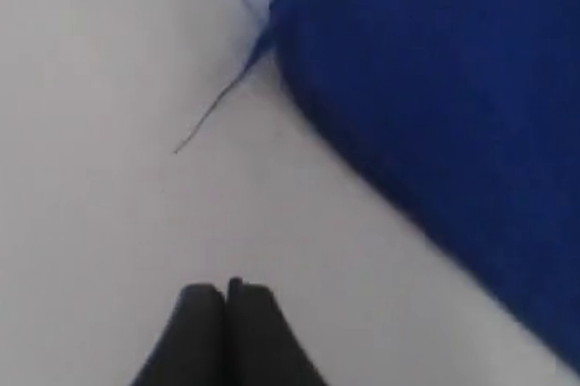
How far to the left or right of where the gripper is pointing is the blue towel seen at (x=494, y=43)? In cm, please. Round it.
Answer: Close to 8 centimeters to the right.
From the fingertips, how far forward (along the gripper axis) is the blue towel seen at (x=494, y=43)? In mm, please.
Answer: 117 millimeters more.
